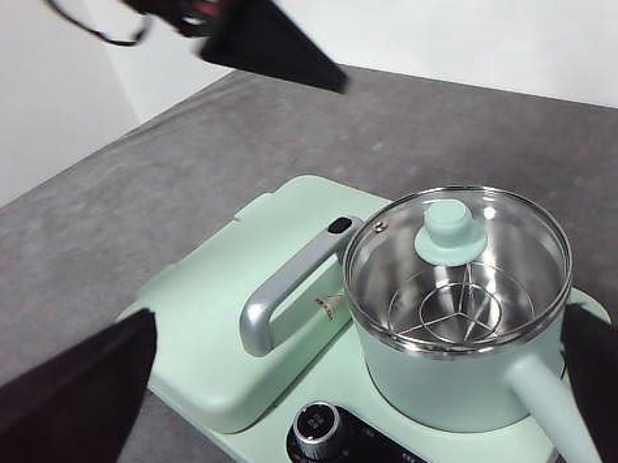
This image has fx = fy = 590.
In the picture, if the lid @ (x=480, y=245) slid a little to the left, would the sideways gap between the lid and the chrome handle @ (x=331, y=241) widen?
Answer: no
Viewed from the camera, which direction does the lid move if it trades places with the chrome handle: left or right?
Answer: left
